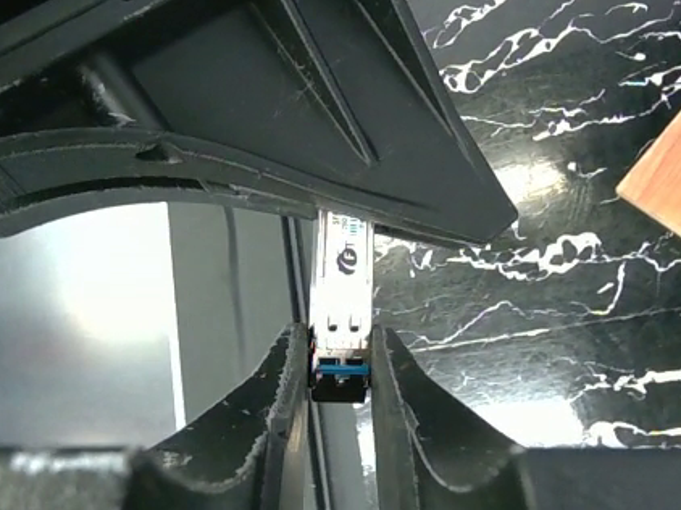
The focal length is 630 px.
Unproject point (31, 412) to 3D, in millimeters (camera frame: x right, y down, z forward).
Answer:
(-316, 161, 646)

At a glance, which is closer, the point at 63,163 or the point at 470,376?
the point at 63,163

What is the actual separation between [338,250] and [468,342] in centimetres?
35.2

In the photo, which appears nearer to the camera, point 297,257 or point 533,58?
point 533,58

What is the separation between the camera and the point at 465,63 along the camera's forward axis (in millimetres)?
504

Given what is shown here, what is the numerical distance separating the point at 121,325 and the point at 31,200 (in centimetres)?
50.2

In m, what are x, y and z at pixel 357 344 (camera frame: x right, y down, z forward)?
(0.004, 0.020, 0.138)

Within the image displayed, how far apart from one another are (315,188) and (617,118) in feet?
1.27

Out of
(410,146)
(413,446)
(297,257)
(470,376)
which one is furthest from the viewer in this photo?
(297,257)

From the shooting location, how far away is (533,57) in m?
0.48

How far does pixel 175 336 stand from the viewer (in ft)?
1.90

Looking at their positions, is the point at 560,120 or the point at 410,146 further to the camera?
the point at 560,120

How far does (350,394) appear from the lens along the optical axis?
0.14 metres

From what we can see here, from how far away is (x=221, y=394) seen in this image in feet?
1.80

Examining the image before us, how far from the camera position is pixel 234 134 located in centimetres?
12.8

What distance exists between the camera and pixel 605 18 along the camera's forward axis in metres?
0.46

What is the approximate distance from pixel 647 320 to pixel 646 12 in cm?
22.2

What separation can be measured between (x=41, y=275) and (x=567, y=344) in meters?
0.53

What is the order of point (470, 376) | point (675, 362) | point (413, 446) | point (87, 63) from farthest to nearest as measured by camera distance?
point (470, 376)
point (675, 362)
point (87, 63)
point (413, 446)

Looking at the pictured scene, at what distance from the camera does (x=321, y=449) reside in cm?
50.8

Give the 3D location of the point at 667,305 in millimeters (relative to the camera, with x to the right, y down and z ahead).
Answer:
(218, 34, 417)

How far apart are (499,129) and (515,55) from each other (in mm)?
60

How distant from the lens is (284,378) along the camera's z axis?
10.8cm
